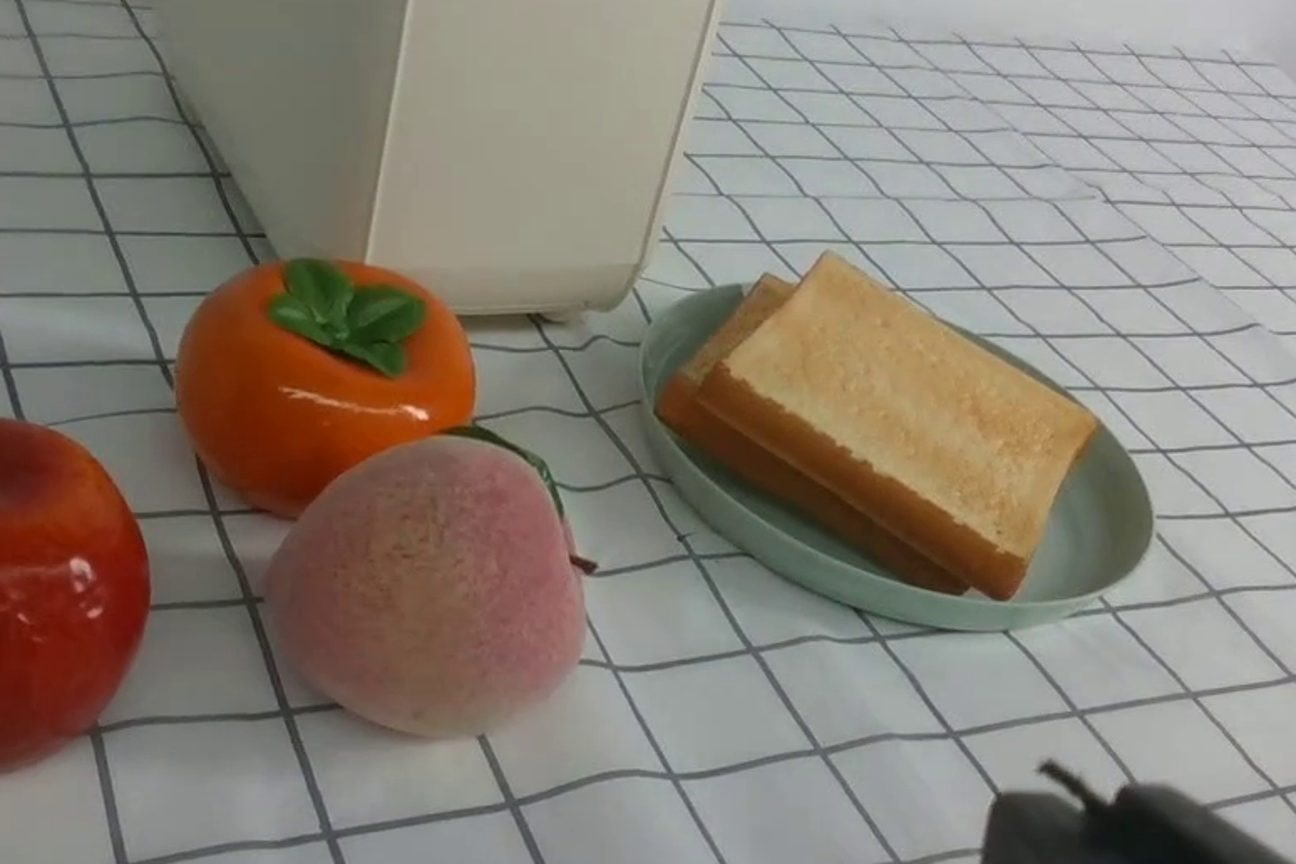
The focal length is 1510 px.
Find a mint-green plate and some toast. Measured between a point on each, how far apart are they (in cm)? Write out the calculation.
Mint-green plate: pixel (1099, 533), depth ≈ 51.6 cm
Toast: pixel (853, 385), depth ≈ 48.9 cm
Offset in the image plane ≈ 10.2 cm
Depth offset = 51.6 - 48.9 = 2.7 cm
Total distance = √(offset in the image plane² + depth offset²) = √(10.2² + 2.7²) = 10.6 cm
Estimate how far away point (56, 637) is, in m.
0.313
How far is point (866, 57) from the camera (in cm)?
90.0
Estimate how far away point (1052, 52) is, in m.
0.999
